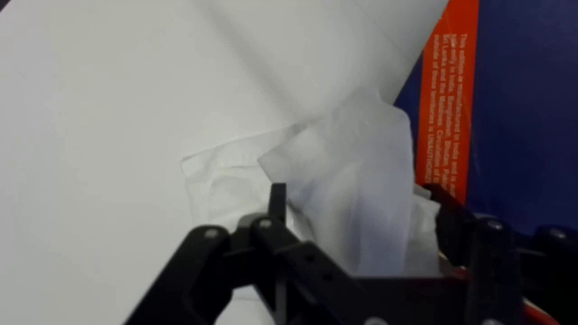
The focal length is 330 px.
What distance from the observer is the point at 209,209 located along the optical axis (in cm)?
24.3

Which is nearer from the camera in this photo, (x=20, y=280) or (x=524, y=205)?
(x=524, y=205)

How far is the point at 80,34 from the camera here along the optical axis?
0.27 meters

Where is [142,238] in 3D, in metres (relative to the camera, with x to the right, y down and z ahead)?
(-0.116, 0.058, 0.259)

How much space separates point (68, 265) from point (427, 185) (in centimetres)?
28.7

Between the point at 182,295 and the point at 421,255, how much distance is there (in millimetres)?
105

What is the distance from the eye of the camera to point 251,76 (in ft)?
0.77

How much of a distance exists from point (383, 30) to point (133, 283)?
0.26 m

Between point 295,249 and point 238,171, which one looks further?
point 238,171

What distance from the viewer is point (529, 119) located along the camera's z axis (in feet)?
0.51

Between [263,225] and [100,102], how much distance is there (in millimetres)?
215

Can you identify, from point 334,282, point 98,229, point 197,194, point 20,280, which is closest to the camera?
point 334,282

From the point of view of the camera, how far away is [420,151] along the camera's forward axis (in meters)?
0.17

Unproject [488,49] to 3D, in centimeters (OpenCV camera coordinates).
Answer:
(9.4, -5.5, 15.9)

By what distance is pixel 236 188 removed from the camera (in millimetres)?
238

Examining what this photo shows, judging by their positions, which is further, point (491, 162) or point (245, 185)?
point (245, 185)

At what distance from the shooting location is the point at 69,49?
0.887 ft

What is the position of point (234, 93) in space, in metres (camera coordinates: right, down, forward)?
(-0.041, -0.051, 0.237)

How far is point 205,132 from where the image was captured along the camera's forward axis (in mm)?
244

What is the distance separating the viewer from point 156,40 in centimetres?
25.1

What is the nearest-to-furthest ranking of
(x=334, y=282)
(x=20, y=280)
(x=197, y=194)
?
(x=334, y=282), (x=197, y=194), (x=20, y=280)

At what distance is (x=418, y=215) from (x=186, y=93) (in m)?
0.18

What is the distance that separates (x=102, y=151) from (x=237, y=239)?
19.9 cm
